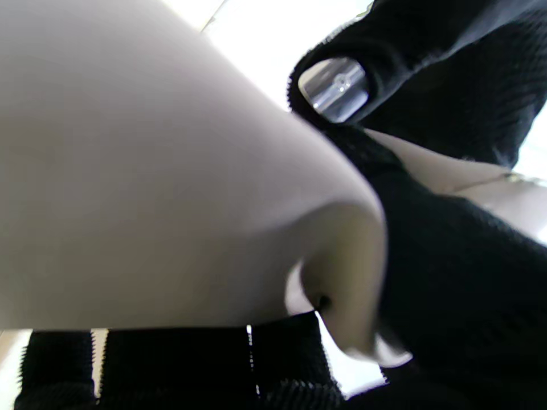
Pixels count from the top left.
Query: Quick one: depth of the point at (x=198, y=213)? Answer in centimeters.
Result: Around 6.3 centimeters.
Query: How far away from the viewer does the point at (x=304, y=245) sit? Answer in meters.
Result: Close to 0.074 meters.
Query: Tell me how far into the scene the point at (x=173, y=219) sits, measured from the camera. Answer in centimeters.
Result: 6.2 centimeters or so.
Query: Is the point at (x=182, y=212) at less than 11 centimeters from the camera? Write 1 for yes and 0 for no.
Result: 1
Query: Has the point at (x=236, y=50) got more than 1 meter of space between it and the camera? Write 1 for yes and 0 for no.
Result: 0
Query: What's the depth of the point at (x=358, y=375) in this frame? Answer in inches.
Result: I'd estimate 17.0 inches.
